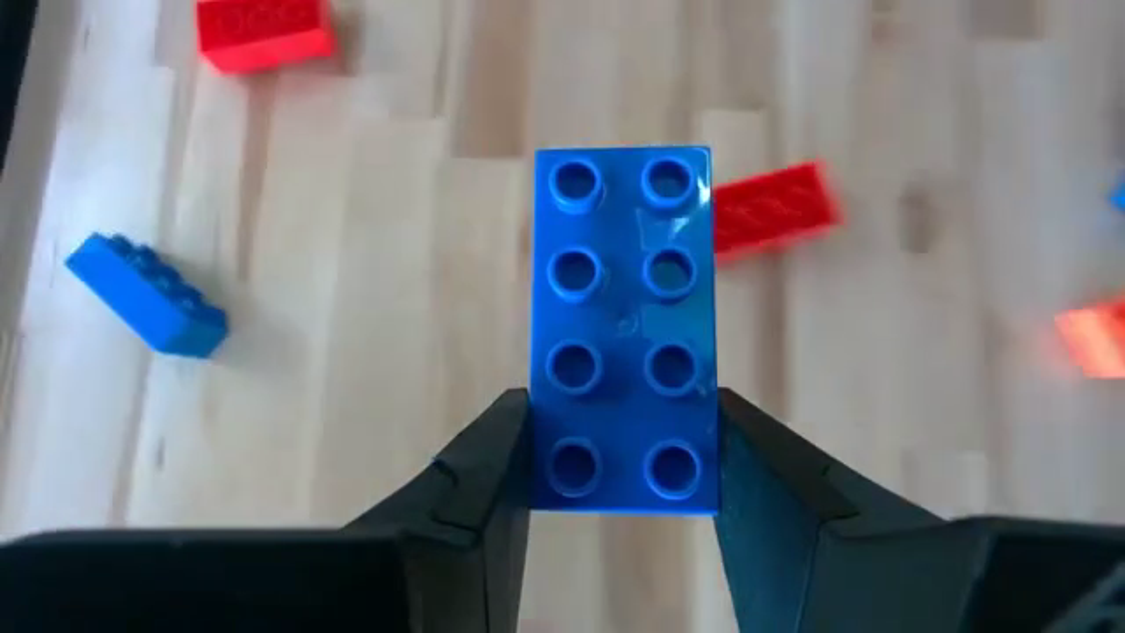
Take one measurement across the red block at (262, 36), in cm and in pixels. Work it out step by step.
Real size ~ 6.6 cm
Endpoints: (199, 36), (333, 36)
Apparent size = 333 - 199 = 134 px
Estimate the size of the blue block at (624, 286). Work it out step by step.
Real size ~ 6.2 cm
Endpoints: (624, 148), (624, 512)
Apparent size = 512 - 148 = 364 px
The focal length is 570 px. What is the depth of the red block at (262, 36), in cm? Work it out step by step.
Distance = focal length * real size / apparent size = 570 * 6.6 / 134 = 28.1 cm
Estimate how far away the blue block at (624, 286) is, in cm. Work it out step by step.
Distance = focal length * real size / apparent size = 570 * 6.2 / 364 = 9.7 cm
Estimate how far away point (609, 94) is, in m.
0.295
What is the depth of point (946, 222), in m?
0.278
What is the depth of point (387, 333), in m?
0.279
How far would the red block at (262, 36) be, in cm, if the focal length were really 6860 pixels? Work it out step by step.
Distance = focal length * real size / apparent size = 6860 * 6.6 / 134 = 337.9 cm
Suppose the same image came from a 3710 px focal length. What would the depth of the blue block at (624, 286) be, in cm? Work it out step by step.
Distance = focal length * real size / apparent size = 3710 * 6.2 / 364 = 63.2 cm
